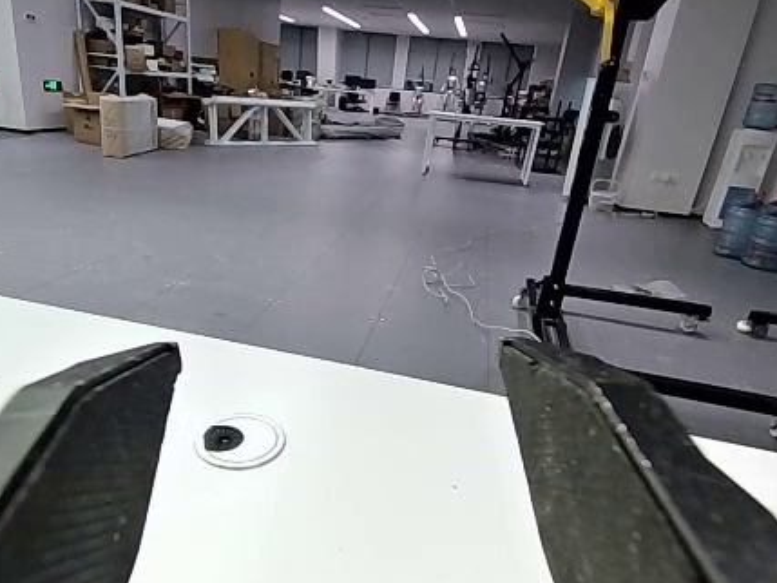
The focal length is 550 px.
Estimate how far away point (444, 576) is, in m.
0.284
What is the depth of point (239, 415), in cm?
39.9
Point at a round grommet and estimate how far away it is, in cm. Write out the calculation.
Location: (243, 442)
Edges: (194, 442), (285, 442)
Apparent size = 285 - 194 = 91 px
True size ~ 6.1 cm
Depth = focal length * true size / apparent size = 550 * 6.1 / 91 = 36.9 cm
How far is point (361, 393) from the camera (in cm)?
43.8
